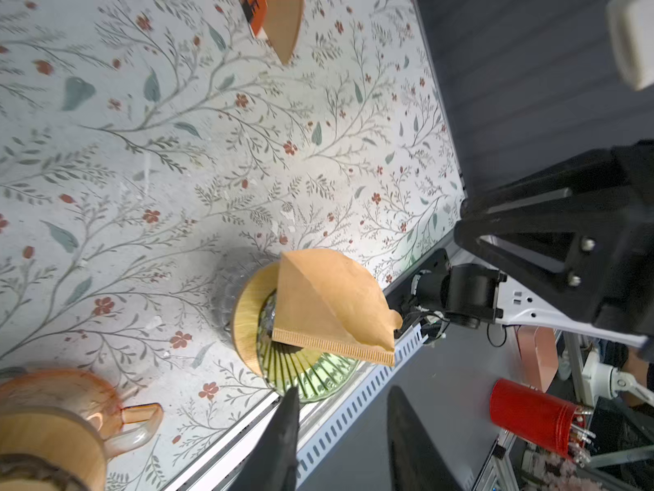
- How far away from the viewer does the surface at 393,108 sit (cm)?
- 48.4cm
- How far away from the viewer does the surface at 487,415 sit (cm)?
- 63.5cm
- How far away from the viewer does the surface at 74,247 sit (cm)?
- 25.9cm
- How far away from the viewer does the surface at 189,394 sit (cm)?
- 30.5cm
